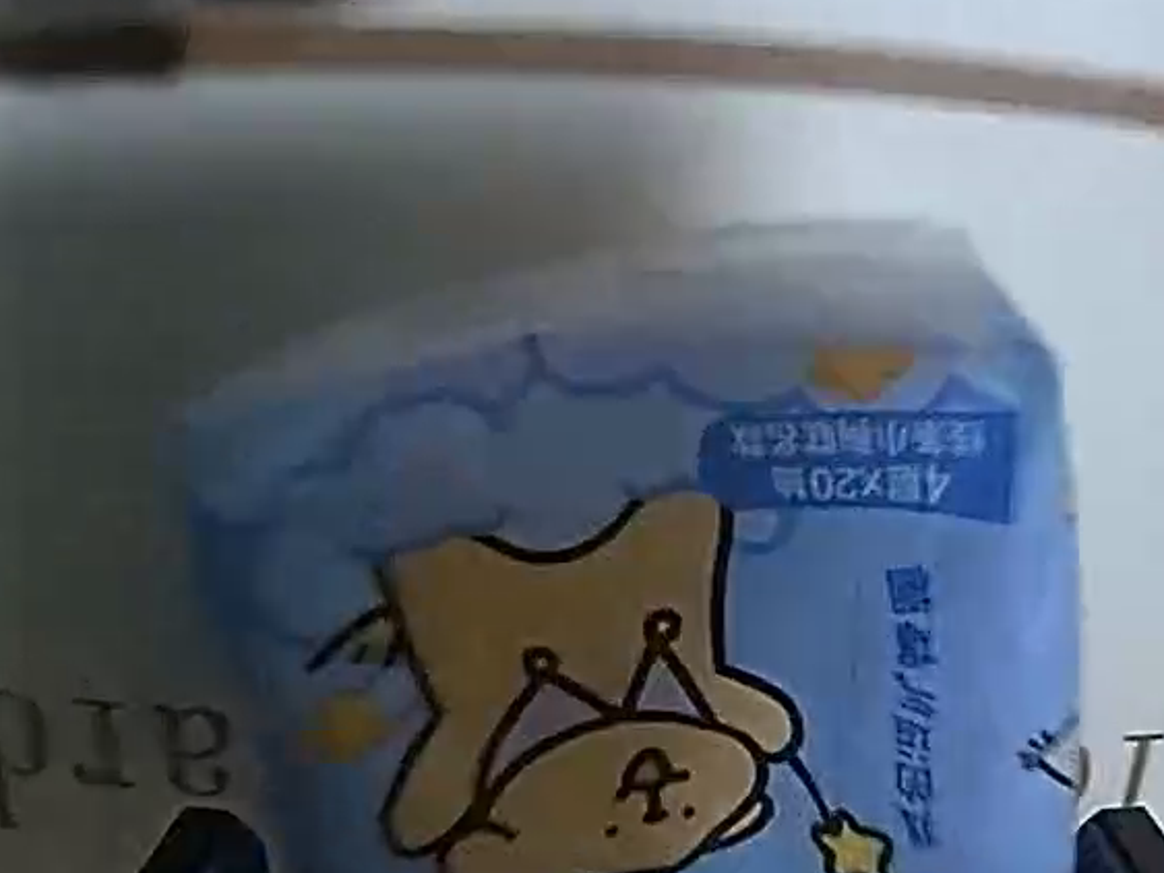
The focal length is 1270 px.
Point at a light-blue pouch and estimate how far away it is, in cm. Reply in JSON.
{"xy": [644, 611], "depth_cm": 9.5}
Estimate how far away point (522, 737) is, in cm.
9.7
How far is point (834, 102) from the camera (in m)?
0.108
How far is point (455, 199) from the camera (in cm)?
11.0
